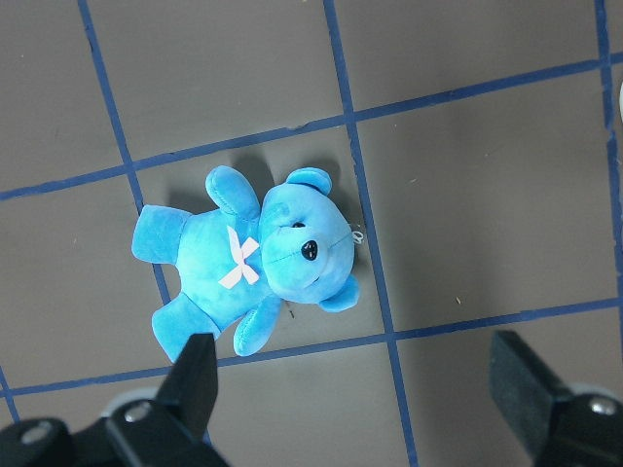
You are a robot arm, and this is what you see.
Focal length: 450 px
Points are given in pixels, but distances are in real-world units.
distance from the spot at pixel (x=115, y=330) to the spot at pixel (x=516, y=48) is roughly 51.1cm
In the real scene, the spot at pixel (x=590, y=51) and the spot at pixel (x=413, y=89) are separated by 16.7cm, point to point.
From the viewpoint of this photo, the spot at pixel (x=567, y=322) is 45.7cm away.
The distance separating the spot at pixel (x=186, y=268) and the spot at pixel (x=382, y=325) is roughly 20.9cm.
As far as I can tell, the spot at pixel (x=186, y=268) is 42.8cm from the camera.
The picture puts the spot at pixel (x=115, y=330) at a depth of 50.6cm.
